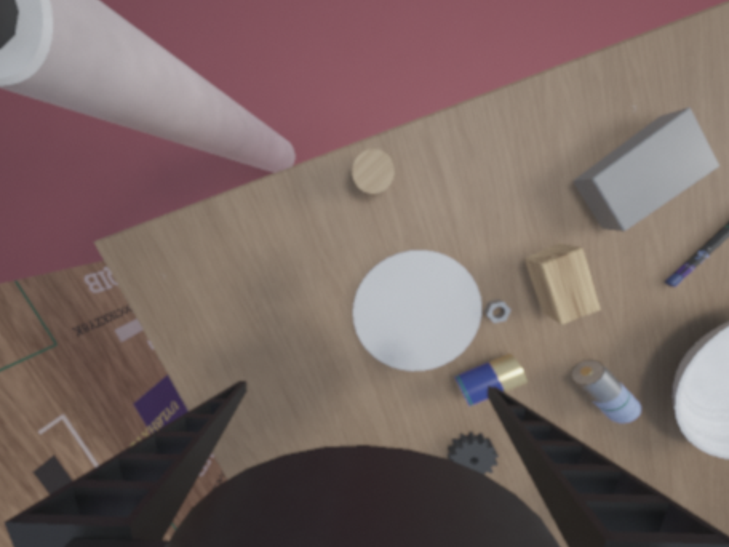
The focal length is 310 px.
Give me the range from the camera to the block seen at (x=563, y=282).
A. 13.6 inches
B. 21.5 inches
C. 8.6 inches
C. 8.6 inches
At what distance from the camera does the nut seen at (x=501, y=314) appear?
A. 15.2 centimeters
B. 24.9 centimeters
B. 24.9 centimeters
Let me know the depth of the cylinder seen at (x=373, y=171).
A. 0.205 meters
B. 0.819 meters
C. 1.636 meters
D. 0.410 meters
A. 0.205 meters
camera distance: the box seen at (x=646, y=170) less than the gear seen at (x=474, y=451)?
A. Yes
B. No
A. Yes
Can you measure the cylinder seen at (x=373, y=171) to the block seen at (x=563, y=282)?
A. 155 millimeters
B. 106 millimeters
A. 155 millimeters
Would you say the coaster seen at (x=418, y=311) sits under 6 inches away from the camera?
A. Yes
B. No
B. No
